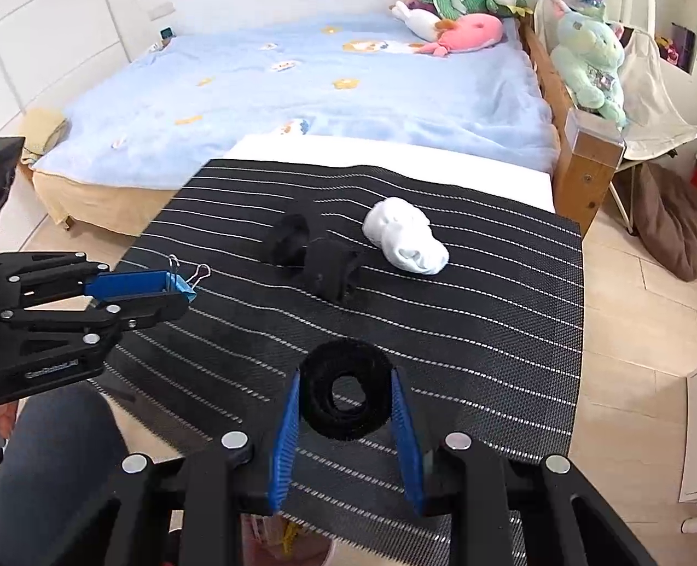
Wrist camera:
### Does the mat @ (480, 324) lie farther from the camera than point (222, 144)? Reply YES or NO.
NO.

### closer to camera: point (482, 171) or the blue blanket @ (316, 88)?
Point (482, 171).

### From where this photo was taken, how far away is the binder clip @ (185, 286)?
Approximately 19.1cm.

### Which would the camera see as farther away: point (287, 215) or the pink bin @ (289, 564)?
The pink bin @ (289, 564).

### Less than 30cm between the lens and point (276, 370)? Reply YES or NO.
YES.

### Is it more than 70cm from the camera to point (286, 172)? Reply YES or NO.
NO.

